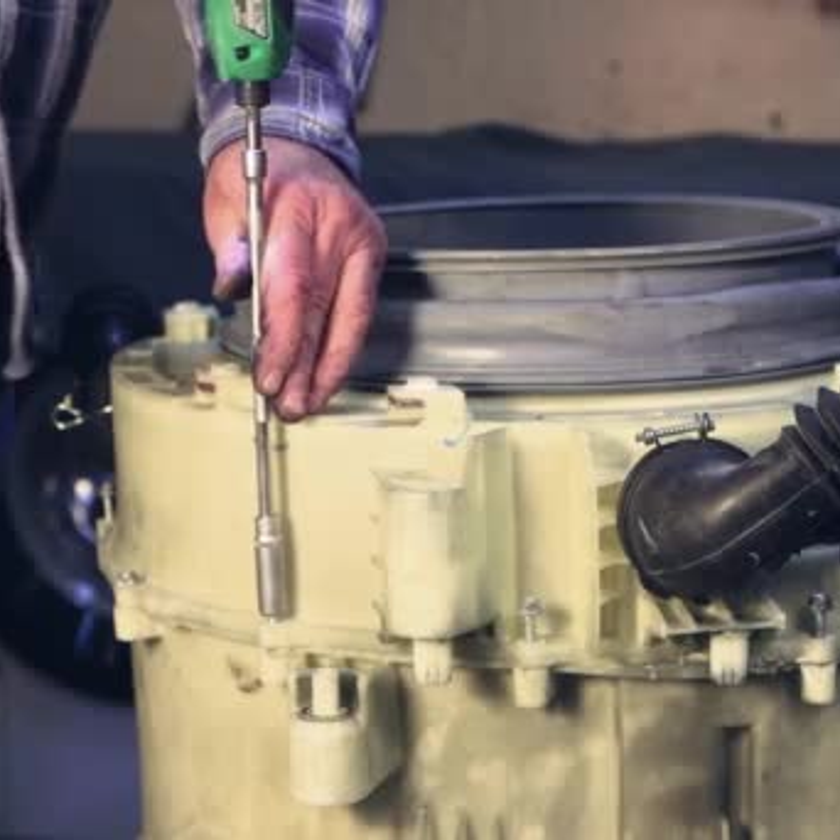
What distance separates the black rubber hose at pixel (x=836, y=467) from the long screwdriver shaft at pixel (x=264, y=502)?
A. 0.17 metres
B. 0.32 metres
B.

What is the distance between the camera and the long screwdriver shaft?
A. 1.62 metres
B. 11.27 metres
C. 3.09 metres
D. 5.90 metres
A.

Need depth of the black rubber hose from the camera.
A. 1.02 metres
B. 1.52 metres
B.

